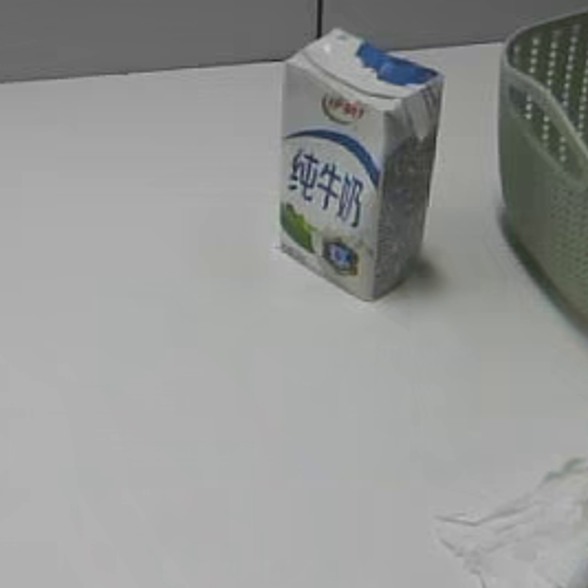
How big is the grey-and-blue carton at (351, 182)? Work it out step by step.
Physical size ≈ 10.7 cm
Opposite edges: (341, 286), (366, 43)
Apparent size = √((366 − 341)² + (286 − 43)²) = 244 px
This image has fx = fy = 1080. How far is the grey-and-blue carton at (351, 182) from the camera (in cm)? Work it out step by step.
Distance = focal length × physical size ÷ apparent size = 1080 × 10.7 ÷ 244 = 47.4 cm
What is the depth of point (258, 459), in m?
0.440
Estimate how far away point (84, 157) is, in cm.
60.1
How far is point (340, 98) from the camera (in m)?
0.461
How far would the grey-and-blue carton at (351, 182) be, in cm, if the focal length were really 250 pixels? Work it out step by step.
Distance = focal length × physical size ÷ apparent size = 250 × 10.7 ÷ 244 = 11.0 cm
